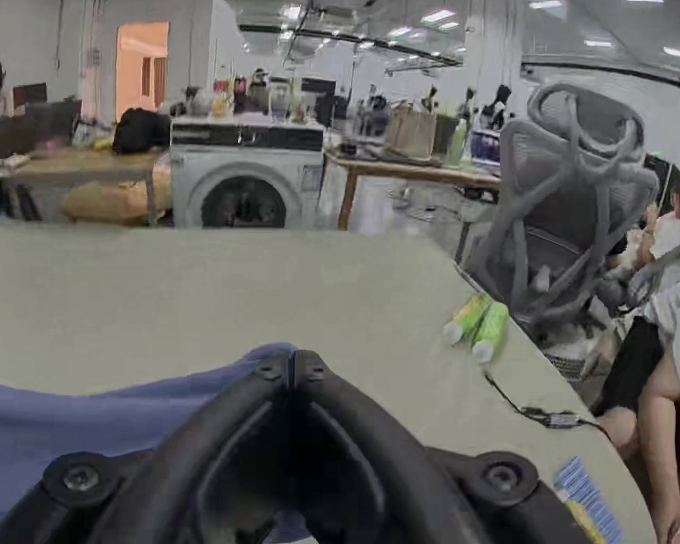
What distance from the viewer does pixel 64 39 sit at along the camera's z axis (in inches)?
98.84

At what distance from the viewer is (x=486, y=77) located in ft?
15.478

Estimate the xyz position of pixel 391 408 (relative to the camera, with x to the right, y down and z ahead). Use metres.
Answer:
(0.081, 0.204, 0.428)

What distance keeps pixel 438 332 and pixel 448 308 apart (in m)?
0.095

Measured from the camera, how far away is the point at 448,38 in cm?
550.3

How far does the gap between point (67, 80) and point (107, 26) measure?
52.17 inches

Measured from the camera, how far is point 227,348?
0.468 metres

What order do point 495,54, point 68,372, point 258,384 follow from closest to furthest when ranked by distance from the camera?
point 258,384 → point 68,372 → point 495,54

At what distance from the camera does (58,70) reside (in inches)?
109.11

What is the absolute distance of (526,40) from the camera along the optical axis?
14.410ft

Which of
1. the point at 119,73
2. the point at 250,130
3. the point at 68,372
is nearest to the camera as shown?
the point at 68,372

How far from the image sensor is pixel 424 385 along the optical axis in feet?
1.554

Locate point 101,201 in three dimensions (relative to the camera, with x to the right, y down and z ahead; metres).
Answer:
(-1.160, -0.311, 1.133)

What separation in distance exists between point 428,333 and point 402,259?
300 millimetres

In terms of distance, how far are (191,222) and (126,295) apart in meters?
0.670

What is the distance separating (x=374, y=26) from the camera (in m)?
5.909

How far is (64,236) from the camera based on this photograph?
2.036ft

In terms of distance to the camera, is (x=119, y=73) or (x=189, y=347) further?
(x=119, y=73)

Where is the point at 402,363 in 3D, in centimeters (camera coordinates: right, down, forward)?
(11.0, 16.0, 50.9)

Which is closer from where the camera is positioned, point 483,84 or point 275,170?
point 275,170

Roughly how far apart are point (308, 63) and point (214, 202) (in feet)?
21.716

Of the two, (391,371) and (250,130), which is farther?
(250,130)

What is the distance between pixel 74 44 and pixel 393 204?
592.1 centimetres
